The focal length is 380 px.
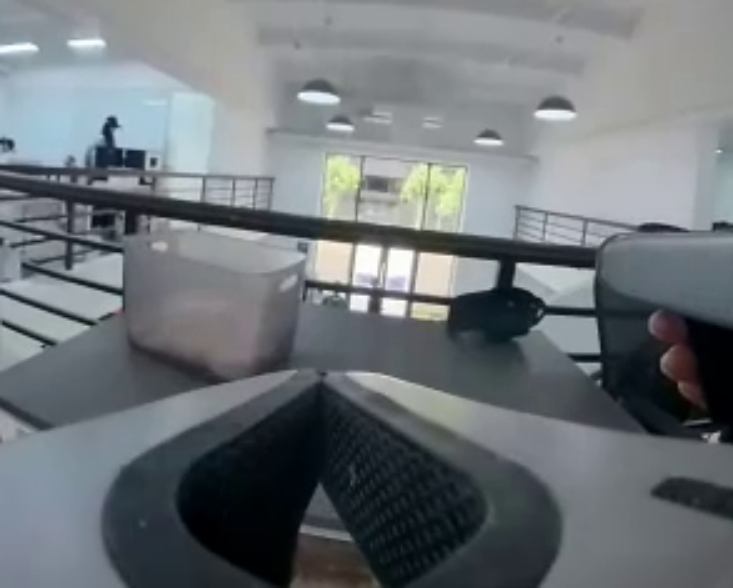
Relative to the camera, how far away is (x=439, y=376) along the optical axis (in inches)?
36.26

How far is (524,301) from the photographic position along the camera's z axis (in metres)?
1.19

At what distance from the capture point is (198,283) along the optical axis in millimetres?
656

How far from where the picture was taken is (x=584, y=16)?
377.3cm

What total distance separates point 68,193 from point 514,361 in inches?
66.54

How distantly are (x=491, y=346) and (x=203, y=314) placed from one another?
0.80 meters

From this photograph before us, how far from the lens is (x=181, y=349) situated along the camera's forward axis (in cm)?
73.3

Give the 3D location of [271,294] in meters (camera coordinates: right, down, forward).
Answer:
(-0.169, 0.004, 0.670)

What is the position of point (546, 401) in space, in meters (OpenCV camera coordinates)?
(0.398, 0.250, 0.840)

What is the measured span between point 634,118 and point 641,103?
0.814 ft

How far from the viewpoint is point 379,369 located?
3.004ft

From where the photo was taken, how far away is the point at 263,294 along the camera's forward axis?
0.65 m

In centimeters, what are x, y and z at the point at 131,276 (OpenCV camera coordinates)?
(-47.0, -1.6, 68.2)

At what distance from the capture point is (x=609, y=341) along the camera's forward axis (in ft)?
3.65

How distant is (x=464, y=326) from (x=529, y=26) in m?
5.24

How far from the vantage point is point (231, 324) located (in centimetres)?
68.8

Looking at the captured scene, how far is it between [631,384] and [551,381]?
39.5cm

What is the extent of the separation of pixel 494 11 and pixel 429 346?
4.80 meters
